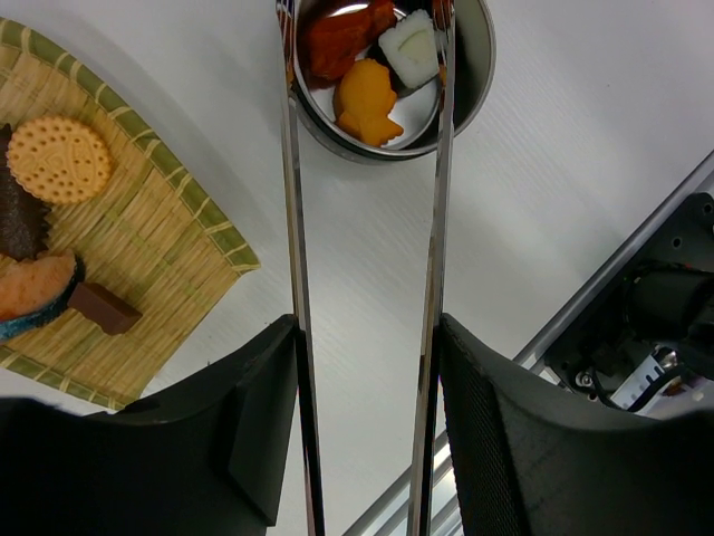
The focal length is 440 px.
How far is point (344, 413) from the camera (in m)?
0.328
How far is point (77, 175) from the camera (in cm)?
24.5
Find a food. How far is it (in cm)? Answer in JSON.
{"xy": [58, 156], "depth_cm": 23.9}
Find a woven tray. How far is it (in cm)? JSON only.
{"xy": [152, 239], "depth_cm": 26.8}
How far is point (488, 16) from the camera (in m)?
0.246
